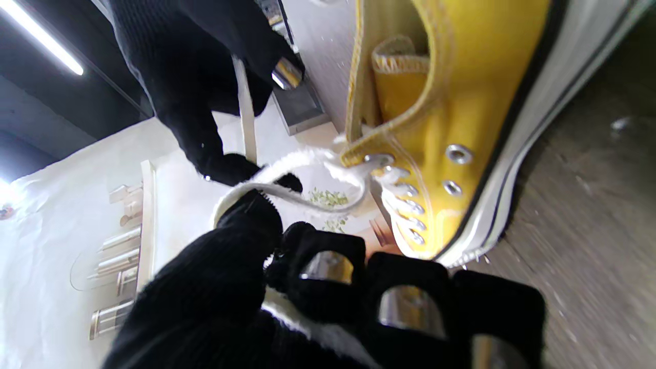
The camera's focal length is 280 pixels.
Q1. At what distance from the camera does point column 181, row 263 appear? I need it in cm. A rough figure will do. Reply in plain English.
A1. I'd say 7 cm.

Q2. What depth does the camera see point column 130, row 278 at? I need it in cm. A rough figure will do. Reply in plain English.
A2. Around 62 cm.

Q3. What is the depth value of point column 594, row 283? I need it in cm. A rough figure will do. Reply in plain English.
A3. Close to 11 cm.

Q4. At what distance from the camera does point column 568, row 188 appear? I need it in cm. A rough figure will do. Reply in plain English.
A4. The depth is 10 cm.

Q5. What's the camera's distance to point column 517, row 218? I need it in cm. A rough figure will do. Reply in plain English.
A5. Approximately 14 cm.

